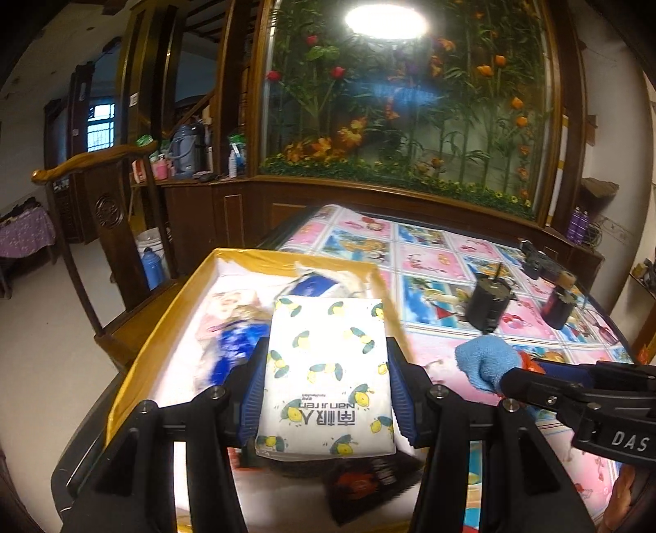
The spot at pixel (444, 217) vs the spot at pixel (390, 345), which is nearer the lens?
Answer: Comparing the spot at pixel (444, 217) with the spot at pixel (390, 345), the nearer to the camera is the spot at pixel (390, 345).
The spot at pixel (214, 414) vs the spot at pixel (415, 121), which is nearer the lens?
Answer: Comparing the spot at pixel (214, 414) with the spot at pixel (415, 121), the nearer to the camera is the spot at pixel (214, 414).
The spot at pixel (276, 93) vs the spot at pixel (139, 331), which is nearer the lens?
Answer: Comparing the spot at pixel (276, 93) with the spot at pixel (139, 331), the nearer to the camera is the spot at pixel (139, 331).
